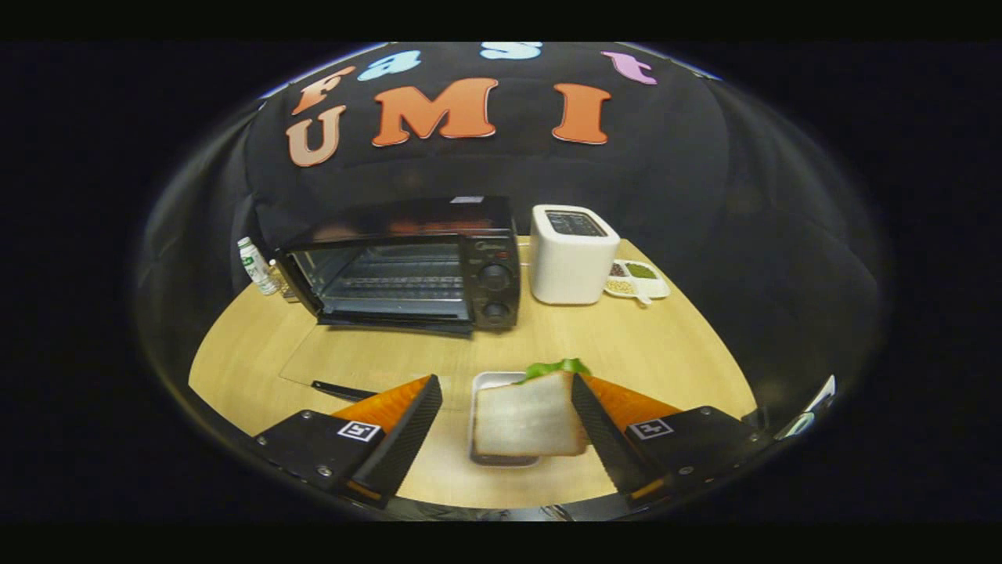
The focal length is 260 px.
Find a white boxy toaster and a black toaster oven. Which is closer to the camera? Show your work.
White boxy toaster: pixel (575, 241), depth ~ 34.1 cm
Black toaster oven: pixel (405, 265), depth ~ 49.0 cm
Depths: 34.1 < 49.0
Closer: white boxy toaster
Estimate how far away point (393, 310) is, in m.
0.386
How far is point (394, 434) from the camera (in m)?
0.078
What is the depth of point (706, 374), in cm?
29.3
